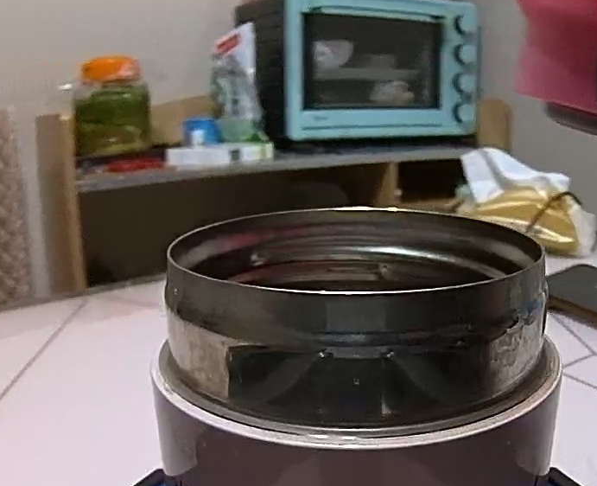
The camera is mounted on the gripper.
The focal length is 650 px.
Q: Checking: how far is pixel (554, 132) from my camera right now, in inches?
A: 46.5 inches.
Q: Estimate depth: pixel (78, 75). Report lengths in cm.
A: 121.7 centimeters.
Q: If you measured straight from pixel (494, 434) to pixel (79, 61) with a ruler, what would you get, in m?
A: 1.281 meters.
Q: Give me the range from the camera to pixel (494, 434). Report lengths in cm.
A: 9.0 centimeters.
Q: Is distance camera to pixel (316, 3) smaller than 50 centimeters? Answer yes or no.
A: No.
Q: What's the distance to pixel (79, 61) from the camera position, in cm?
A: 121.5 centimeters.
